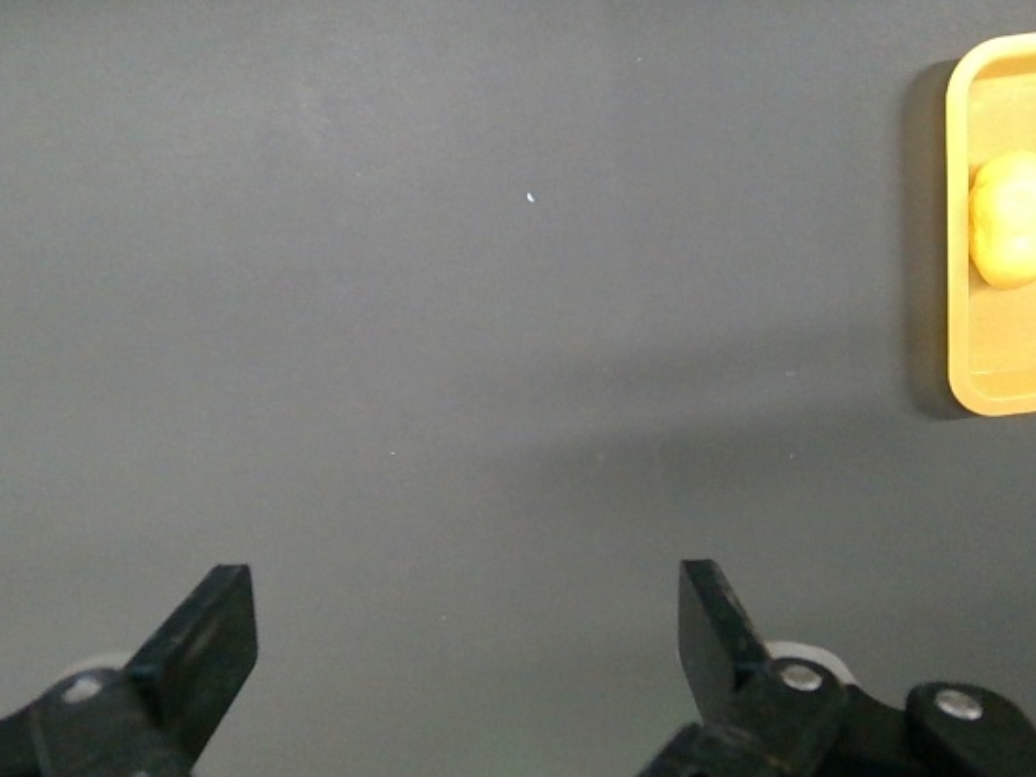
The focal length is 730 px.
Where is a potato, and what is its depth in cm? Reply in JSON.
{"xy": [1020, 218], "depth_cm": 48.4}
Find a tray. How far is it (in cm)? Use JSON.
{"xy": [1035, 387], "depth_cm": 53.5}
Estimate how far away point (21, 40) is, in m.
0.51
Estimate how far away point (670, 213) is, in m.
0.53
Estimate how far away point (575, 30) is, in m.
0.50
